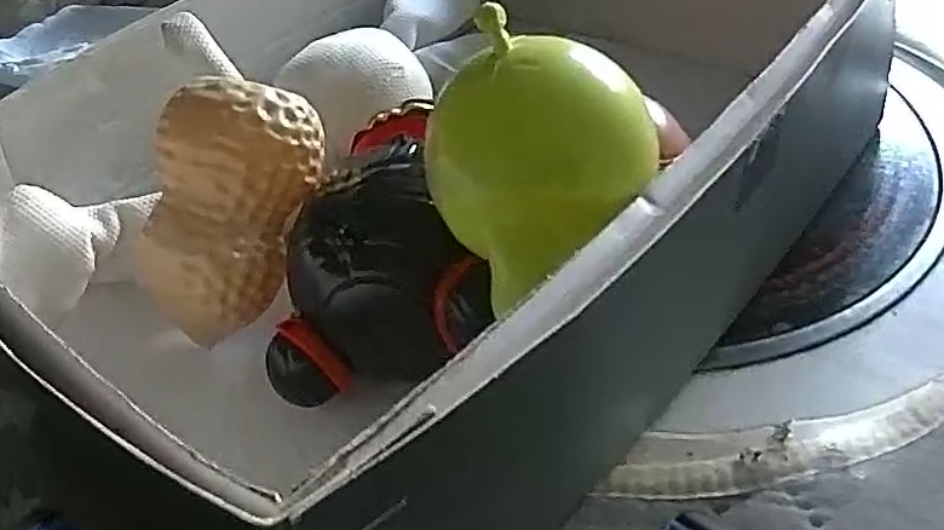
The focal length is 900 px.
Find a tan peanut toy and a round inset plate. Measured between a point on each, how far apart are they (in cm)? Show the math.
Tan peanut toy: at (225, 202), depth ≈ 22.3 cm
Round inset plate: at (915, 287), depth ≈ 22.7 cm
Gap in the image plane ≈ 19.5 cm
Depth gap = 22.7 − 22.3 = 0.4 cm
Distance = √(gap in the image plane² + depth gap²) = √(19.5² + 0.4²) = 19.5 cm
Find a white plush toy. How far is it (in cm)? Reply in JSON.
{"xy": [358, 69], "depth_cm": 27.5}
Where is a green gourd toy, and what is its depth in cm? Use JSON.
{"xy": [534, 154], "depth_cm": 16.6}
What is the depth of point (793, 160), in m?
0.208
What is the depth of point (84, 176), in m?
0.278
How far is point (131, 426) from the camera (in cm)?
14.1
